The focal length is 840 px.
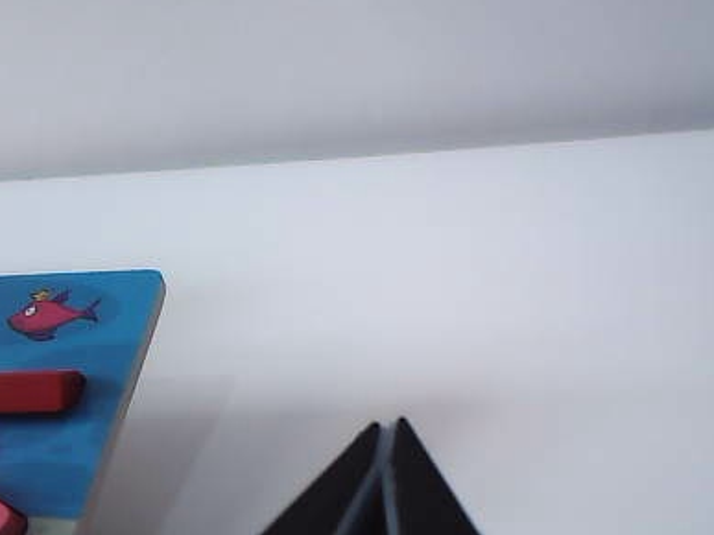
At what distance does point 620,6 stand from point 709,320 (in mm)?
244

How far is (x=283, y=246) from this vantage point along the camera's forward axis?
43.1 centimetres

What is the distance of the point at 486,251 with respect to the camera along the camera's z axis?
1.295 ft

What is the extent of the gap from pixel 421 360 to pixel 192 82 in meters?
0.300

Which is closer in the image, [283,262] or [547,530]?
[547,530]

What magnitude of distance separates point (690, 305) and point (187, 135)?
14.01 inches

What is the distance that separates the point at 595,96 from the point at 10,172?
390mm

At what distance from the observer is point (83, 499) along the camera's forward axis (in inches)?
8.94

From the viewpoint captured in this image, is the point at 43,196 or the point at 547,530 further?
the point at 43,196

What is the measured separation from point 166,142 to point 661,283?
0.349 m

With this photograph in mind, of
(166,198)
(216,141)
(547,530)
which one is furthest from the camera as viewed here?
(216,141)

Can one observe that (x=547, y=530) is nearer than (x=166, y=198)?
Yes

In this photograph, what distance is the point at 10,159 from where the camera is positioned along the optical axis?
0.590 metres

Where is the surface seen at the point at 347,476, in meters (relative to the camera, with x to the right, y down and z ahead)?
(-0.001, 0.026, 0.102)

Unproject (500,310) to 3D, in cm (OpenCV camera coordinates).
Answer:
(6.0, 1.8, 34.6)

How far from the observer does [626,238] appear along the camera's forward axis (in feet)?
1.268

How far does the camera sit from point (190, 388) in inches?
12.87

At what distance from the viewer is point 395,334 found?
0.341 meters

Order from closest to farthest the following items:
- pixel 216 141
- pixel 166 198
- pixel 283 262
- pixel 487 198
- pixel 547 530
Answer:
1. pixel 547 530
2. pixel 283 262
3. pixel 487 198
4. pixel 166 198
5. pixel 216 141

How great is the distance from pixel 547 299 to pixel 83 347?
18.4 centimetres

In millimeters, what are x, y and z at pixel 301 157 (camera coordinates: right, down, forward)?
(-36, -73, 565)

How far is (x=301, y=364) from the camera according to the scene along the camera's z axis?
331 mm

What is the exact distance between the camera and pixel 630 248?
1.242 ft
